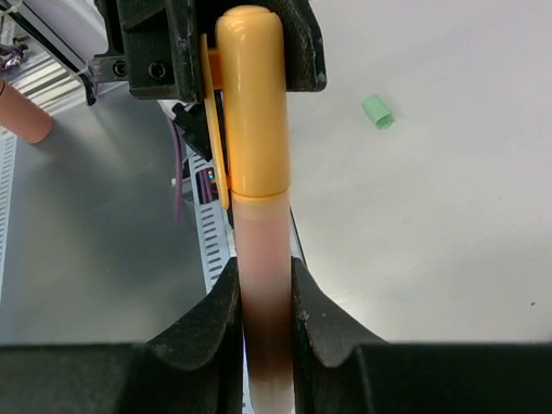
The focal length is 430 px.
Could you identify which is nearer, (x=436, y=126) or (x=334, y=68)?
(x=436, y=126)

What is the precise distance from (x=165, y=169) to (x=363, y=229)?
0.314m

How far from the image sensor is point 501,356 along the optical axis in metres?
0.035

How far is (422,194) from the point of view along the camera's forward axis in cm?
49.2

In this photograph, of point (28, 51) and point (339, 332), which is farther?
point (28, 51)

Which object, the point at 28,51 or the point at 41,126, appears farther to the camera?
the point at 28,51

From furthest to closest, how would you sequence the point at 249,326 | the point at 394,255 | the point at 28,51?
the point at 28,51 → the point at 394,255 → the point at 249,326

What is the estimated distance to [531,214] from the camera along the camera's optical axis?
1.454 ft

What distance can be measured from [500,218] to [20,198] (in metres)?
0.728

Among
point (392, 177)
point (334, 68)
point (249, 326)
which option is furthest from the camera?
point (334, 68)

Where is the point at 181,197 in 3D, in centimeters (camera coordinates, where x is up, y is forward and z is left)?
(1.3, 60.6, 13.5)

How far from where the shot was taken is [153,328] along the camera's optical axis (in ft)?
1.754

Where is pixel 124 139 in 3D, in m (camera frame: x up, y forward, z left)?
(0.111, 0.693, 0.249)

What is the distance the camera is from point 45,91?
2.692 ft

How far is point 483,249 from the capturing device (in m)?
0.445

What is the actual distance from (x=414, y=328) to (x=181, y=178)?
0.375m

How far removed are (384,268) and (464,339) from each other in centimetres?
10.6

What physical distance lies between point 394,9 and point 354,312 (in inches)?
17.42

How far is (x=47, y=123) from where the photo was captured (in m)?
0.756

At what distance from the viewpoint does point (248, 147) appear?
0.094m

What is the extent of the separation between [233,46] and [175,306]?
1.616ft

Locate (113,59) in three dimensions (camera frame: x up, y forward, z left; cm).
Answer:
(5.3, 15.2, 5.9)

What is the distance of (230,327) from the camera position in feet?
0.293
